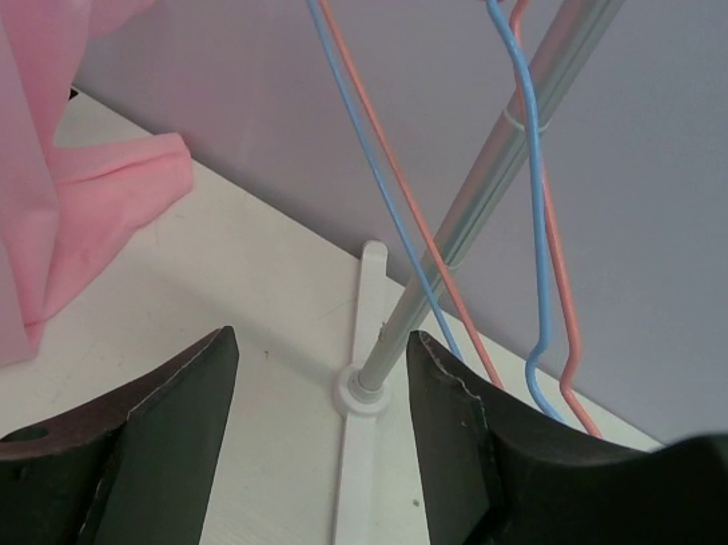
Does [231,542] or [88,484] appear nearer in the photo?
[88,484]

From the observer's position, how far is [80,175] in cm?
58.0

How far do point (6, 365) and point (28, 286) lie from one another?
74 mm

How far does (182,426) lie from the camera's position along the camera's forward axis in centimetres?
9.7

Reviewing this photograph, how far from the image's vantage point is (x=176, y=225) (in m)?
0.590

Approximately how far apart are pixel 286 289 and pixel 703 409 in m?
0.467

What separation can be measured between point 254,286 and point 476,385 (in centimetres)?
49.5

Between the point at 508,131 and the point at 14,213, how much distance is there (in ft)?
1.337

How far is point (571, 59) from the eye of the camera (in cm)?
21.1

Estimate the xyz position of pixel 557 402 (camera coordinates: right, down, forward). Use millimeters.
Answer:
(223, 151, 608)

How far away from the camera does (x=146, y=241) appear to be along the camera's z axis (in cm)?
56.8

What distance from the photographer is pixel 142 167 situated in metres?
0.610

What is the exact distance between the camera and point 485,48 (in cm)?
42.8

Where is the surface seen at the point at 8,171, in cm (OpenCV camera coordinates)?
(-28.0, -8.0, 39.8)

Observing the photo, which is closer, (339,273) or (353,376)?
(353,376)

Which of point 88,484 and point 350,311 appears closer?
point 88,484

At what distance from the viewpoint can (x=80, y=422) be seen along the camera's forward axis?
0.253 ft
